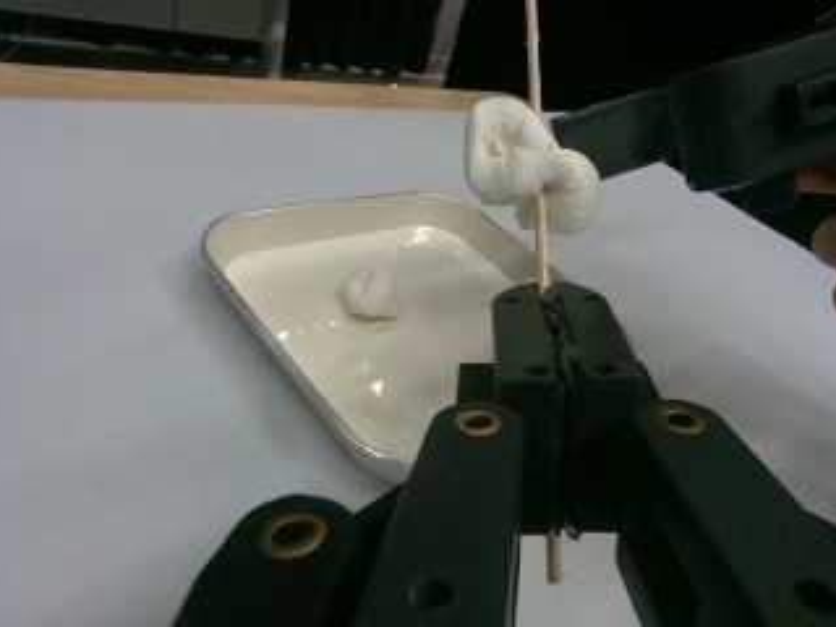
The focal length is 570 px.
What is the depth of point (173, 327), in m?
0.206
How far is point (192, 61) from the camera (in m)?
1.830
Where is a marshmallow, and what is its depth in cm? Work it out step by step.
Location: (369, 288)
Endpoints: (340, 291), (398, 291)
Size in the image = 398 − 340 = 58 px
Physical size ≈ 2.4 cm
Distance from the camera = focal length × physical size ÷ size in the image = 570 × 2.4 ÷ 58 = 23.6 cm
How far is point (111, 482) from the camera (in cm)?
15.6
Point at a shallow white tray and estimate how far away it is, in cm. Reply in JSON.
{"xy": [369, 369], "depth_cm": 21.8}
